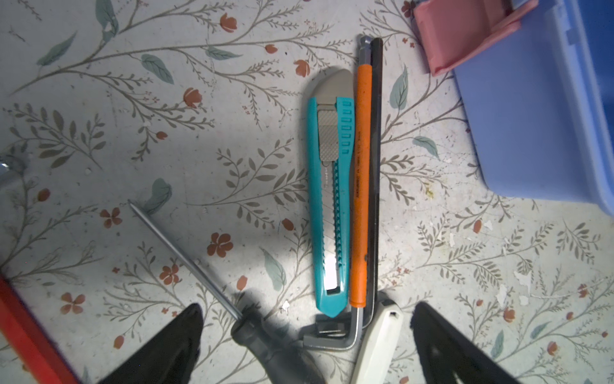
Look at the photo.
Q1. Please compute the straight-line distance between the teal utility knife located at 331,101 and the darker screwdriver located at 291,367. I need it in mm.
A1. 161 mm.

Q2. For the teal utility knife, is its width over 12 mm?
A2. Yes.

